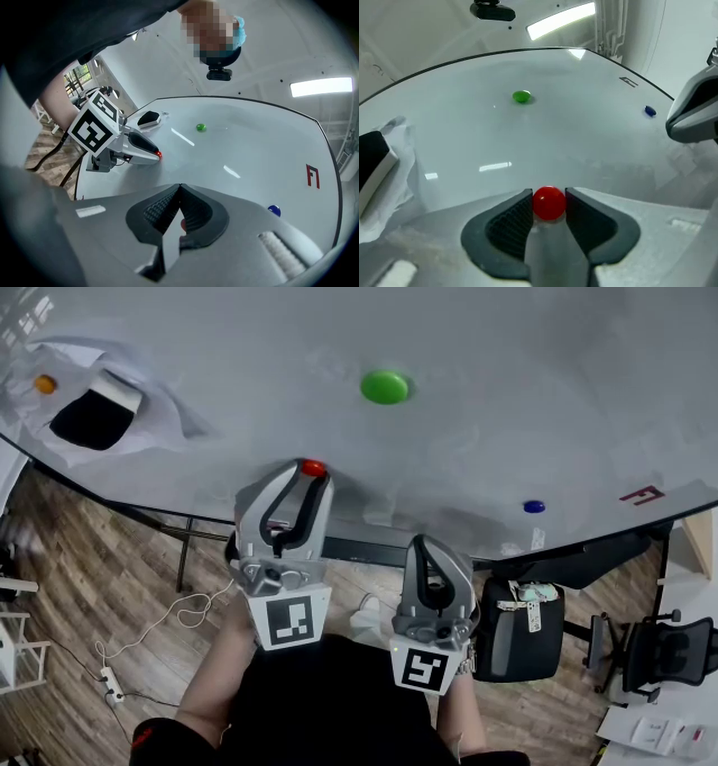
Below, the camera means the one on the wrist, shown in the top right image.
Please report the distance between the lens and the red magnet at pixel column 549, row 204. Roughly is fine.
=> Somewhere near 11 cm.
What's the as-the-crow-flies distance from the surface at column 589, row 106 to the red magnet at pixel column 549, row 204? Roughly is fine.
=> Looks like 17 cm.
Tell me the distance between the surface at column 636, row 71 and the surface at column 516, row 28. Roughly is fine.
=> They're about 299 cm apart.
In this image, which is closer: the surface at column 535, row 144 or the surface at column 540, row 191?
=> Pretty sure it's the surface at column 540, row 191.
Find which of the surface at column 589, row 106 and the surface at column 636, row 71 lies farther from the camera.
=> The more distant is the surface at column 636, row 71.
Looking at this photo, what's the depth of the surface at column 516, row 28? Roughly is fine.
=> Close to 160 cm.
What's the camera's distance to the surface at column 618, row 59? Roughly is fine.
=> Depth: 229 cm.
